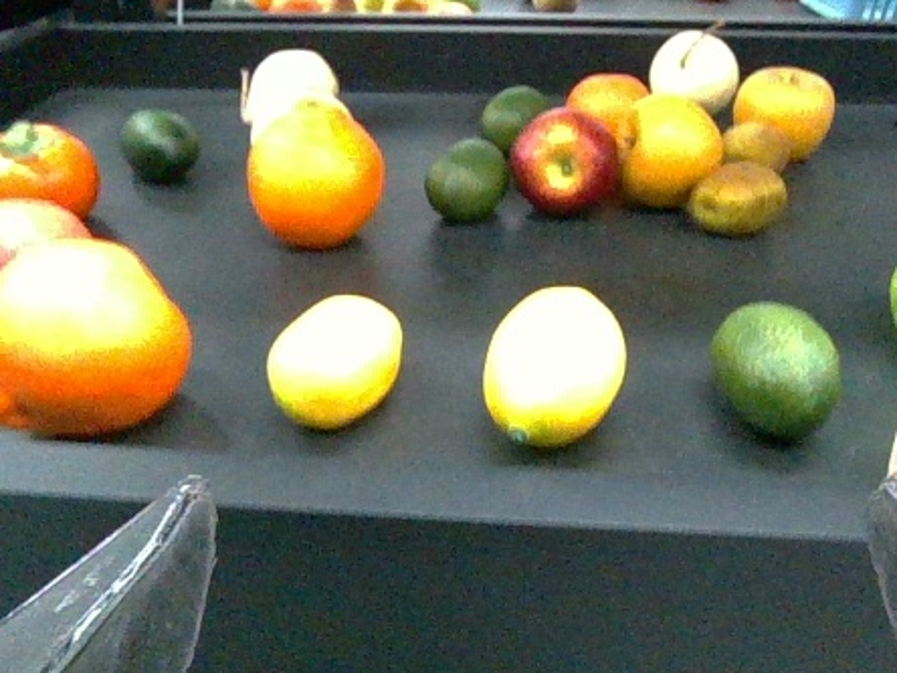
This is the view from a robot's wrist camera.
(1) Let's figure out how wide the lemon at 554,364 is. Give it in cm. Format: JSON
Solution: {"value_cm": 7.0}
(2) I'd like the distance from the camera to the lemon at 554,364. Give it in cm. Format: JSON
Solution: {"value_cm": 36.9}
